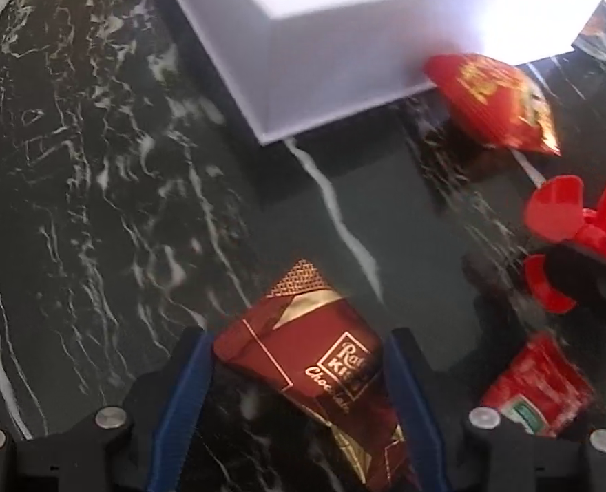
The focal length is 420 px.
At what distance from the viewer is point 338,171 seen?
162 mm

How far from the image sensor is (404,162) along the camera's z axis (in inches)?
6.56

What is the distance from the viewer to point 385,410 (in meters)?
0.120

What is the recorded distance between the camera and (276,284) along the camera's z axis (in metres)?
0.135

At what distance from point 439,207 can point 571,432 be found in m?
0.107

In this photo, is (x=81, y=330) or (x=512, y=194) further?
(x=512, y=194)

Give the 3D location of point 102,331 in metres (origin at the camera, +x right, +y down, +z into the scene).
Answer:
(-0.067, 0.029, 0.129)

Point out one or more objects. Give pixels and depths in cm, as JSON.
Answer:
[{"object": "fan blade", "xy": [586, 227], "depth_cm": 11.9}, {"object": "packet", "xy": [496, 100], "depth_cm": 14.3}, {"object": "black marble tabletop", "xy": [93, 165], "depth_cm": 15.1}]

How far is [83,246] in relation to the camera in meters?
0.139

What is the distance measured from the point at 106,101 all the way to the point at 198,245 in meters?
0.083

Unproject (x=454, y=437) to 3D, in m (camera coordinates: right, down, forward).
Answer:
(0.031, 0.039, 0.076)

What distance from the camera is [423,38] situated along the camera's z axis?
148mm

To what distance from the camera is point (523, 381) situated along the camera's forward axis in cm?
13.0

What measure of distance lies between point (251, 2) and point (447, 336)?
129 millimetres

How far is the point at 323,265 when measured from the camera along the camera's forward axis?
0.479ft

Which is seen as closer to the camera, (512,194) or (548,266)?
(548,266)

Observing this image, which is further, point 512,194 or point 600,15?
point 600,15
